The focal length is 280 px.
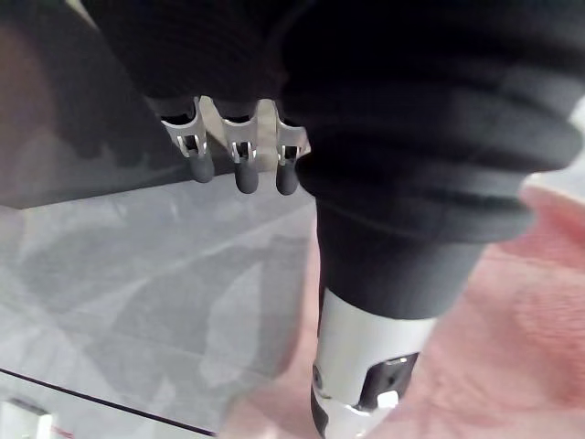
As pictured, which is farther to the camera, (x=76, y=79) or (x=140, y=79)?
(x=76, y=79)

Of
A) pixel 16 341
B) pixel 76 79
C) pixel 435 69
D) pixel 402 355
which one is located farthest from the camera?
pixel 16 341

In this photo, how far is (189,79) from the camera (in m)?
0.081

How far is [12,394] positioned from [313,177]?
452 millimetres

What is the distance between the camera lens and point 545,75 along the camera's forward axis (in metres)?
0.043

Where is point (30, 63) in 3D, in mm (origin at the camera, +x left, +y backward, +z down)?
(151, -152, -92)

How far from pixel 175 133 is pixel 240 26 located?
0.084 m

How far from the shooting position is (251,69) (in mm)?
73

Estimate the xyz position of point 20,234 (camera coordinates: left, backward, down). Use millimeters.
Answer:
(382, -375, 8)

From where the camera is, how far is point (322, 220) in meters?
0.068

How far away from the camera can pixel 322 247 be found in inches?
2.82

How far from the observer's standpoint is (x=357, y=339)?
0.231 feet

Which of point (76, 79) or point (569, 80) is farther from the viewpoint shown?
point (76, 79)

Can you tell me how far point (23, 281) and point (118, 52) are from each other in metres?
0.418

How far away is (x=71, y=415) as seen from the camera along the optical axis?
0.859 ft

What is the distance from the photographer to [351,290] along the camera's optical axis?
65 millimetres

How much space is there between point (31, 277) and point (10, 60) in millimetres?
299

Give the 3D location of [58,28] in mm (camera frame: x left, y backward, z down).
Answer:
(117, -132, -97)

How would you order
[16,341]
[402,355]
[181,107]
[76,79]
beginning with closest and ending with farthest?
[402,355] < [181,107] < [76,79] < [16,341]

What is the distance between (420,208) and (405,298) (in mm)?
22

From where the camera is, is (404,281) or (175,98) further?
(175,98)

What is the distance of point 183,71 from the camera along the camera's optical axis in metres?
0.079

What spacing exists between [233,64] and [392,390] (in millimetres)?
103
